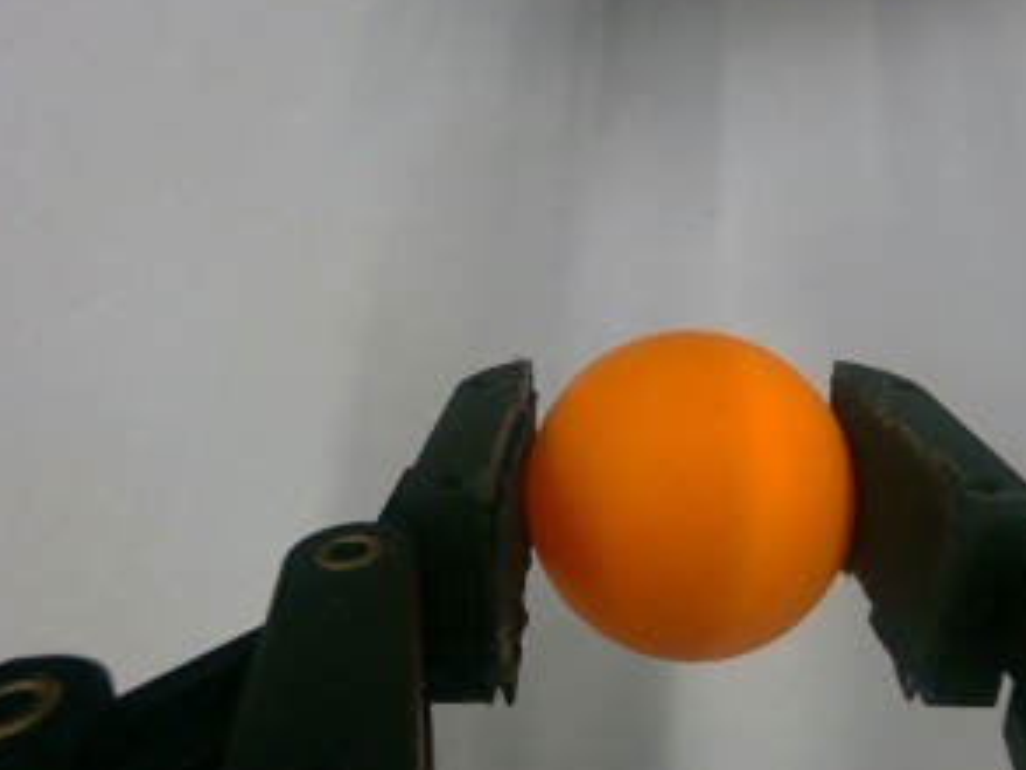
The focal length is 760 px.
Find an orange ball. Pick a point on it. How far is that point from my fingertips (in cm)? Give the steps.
Where the fingertips would meet: at (685, 418), depth ≈ 11.2 cm
Orange ball: at (691, 477), depth ≈ 8.0 cm
Forward = object depth - fingertip depth = 8.0 - 11.2 = -3.2 cm
Right of the fingertips ≈ -0.2 cm
Down from the fingertips ≈ 0.4 cm
Distance = √(forward² + right² + down²) = √((-3.2)² + (-0.2)² + 0.4²) = 3.2 cm
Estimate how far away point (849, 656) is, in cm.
18.8
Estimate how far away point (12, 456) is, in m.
0.251
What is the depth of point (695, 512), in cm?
7.9
